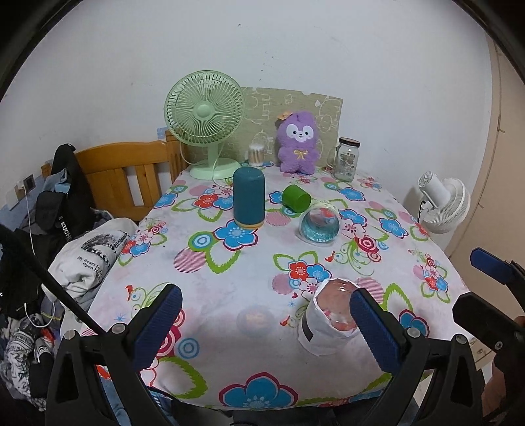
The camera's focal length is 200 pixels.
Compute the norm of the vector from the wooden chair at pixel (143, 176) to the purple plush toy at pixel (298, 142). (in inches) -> 23.8 inches.
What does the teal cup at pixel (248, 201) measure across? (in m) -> 0.058 metres.
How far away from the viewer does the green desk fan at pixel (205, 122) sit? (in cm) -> 44.2 centimetres.
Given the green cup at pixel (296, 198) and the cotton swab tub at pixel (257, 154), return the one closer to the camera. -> The green cup.
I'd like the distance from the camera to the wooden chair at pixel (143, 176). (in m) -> 0.687 metres.
